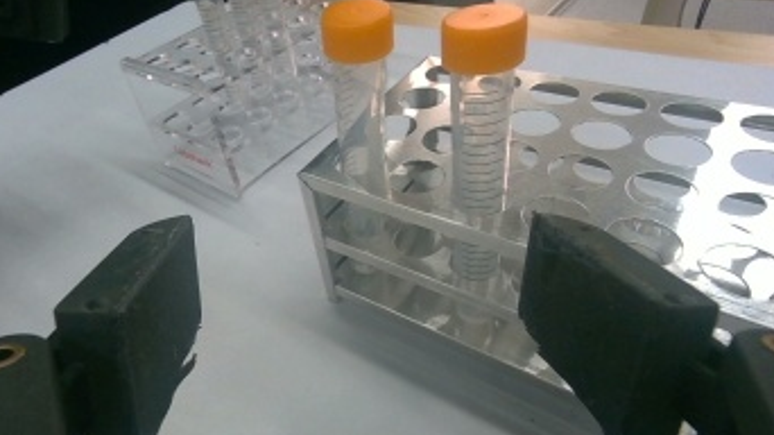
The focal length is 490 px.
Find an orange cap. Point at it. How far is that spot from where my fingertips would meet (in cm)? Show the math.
Where the fingertips would meet: at (364, 280), depth ≈ 11.2 cm
Orange cap: at (483, 30), depth ≈ 11.6 cm
Forward = object depth − fingertip depth = 11.6 − 11.2 = 0.4 cm
Right of the fingertips ≈ 2.9 cm
Down from the fingertips ≈ -5.9 cm
Distance = √(forward² + right² + down²) = √(0.4² + 2.9² + (-5.9)²) = 6.6 cm
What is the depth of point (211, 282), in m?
0.251
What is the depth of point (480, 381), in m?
0.192
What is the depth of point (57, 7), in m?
0.206
